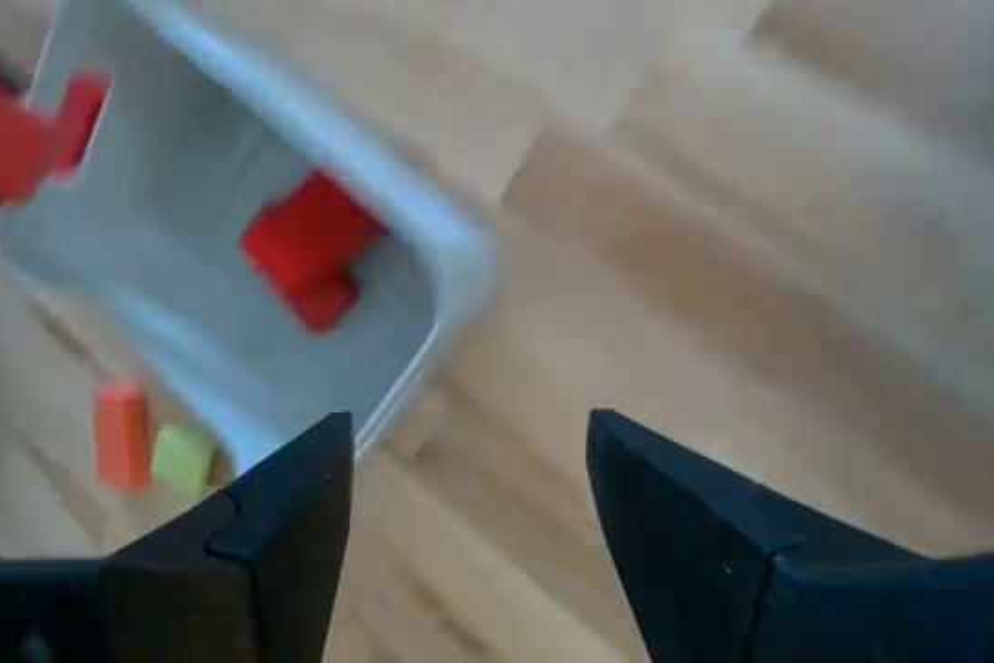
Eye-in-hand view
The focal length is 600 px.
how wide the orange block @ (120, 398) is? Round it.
3 cm
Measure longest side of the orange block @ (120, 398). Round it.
7 cm
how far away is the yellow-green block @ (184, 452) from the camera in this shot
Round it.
33 cm
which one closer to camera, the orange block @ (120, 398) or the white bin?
the white bin
